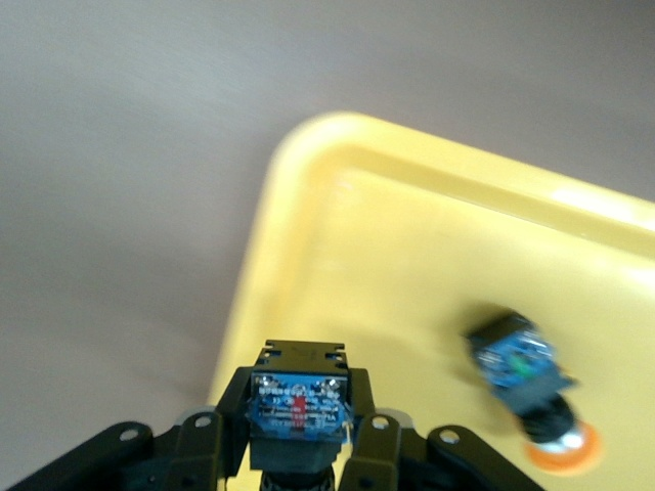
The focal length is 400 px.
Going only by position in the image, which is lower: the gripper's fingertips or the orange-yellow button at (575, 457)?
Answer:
In the image, the orange-yellow button at (575, 457) appears lower than the gripper's fingertips.
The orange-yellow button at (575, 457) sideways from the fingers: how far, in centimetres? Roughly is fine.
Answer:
Probably 14 cm right.
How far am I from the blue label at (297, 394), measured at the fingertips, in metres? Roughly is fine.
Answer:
Looks like 0.04 m.
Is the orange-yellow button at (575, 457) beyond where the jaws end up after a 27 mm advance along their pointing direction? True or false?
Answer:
True.
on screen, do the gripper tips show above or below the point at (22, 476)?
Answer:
In the image, the gripper tips are above the point at (22, 476).
